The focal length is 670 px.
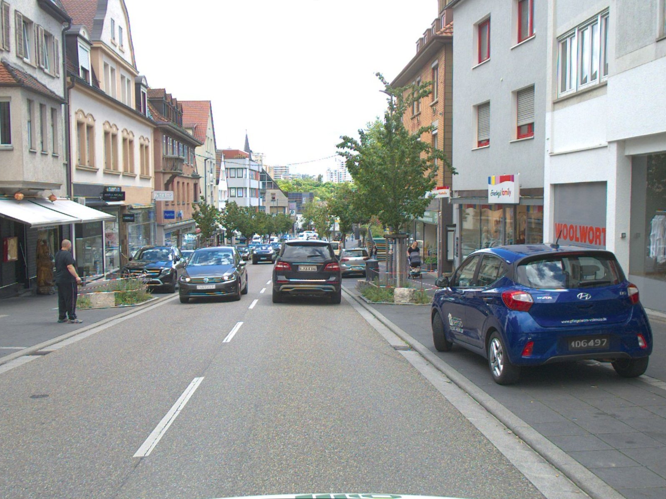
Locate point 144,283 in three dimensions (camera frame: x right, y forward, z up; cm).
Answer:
(-580, 2050, -100)

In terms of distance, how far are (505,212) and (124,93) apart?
2274cm

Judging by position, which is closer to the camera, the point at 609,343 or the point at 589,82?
the point at 609,343

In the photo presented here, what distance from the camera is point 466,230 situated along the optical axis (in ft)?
87.4

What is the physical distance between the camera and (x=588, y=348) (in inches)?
283

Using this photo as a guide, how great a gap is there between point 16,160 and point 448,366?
622 inches

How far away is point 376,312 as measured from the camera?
15.9 metres

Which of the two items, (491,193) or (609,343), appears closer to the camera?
(609,343)

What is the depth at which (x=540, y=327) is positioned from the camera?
7150 millimetres

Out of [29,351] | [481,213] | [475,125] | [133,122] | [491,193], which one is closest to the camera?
[29,351]

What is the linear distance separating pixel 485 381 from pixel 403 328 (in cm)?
500

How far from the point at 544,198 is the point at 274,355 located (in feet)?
38.0

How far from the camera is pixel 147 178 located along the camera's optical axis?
132ft

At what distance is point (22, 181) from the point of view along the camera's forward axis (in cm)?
1961

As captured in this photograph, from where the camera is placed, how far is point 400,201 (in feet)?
64.4

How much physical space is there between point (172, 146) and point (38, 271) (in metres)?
28.8

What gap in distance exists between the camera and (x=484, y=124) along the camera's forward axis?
24.4 meters

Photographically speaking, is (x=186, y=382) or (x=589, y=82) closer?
(x=186, y=382)

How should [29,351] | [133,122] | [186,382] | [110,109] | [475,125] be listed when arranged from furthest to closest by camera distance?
[133,122], [110,109], [475,125], [29,351], [186,382]

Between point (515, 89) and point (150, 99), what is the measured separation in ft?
110

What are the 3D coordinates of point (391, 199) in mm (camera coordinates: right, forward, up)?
(1679, 19442, 1370)

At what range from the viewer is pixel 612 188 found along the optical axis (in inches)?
550

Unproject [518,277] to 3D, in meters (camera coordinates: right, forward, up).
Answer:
(2.02, 7.39, -0.30)
